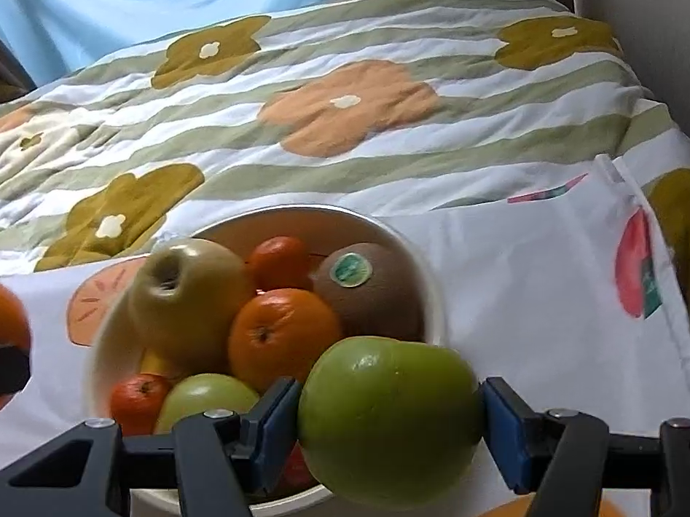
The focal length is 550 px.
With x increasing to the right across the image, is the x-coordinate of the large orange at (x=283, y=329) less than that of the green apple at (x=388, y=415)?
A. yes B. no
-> A
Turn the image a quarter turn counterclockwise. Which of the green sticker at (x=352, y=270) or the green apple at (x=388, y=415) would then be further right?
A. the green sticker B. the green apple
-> B
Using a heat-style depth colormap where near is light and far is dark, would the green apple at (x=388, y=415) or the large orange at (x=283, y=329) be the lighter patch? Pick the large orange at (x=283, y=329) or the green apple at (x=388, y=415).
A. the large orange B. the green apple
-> B
